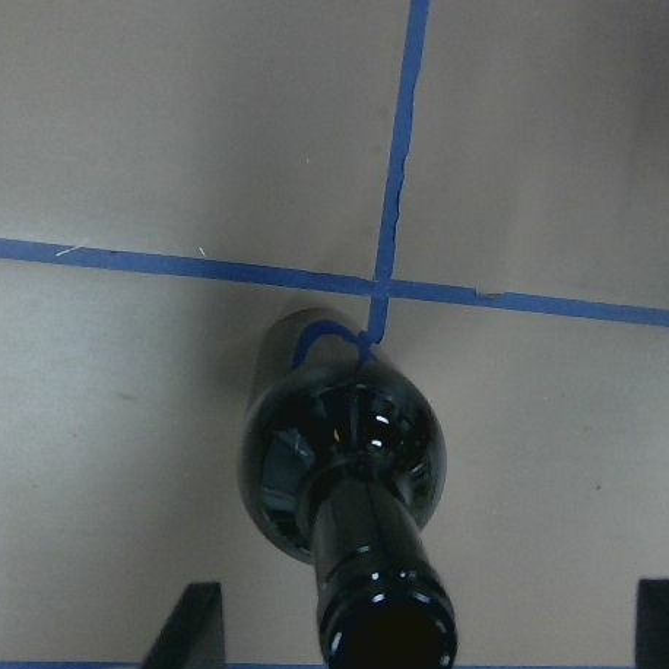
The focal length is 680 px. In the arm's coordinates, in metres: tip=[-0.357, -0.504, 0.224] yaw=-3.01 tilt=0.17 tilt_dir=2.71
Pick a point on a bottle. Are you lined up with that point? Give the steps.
Bottle: at (343, 456)
Where the gripper would land: (424, 595)
Error right in the picture ≈ -0.015 m
Error up in the picture ≈ 0.019 m
Picture right, in the arm's axes = (cos(yaw), sin(yaw)) = (cos(-3.01), sin(-3.01)) = (-0.991, -0.131)
Picture up, in the arm's axes = (-sin(yaw), cos(yaw)) = (0.131, -0.991)
Move = error right × picture right + error up × picture up = -0.015 × (-0.991, -0.131) + 0.019 × (0.131, -0.991) = (0.017, -0.017) m
Target = tip + move = (-0.357, -0.504) + (0.017, -0.017) = (-0.340, -0.521) m
Length of the move = √(0.017² + (-0.017)²) = 0.024 m
Lined up (within 0.02 m)? 0.024 ≥ 0.02, so no
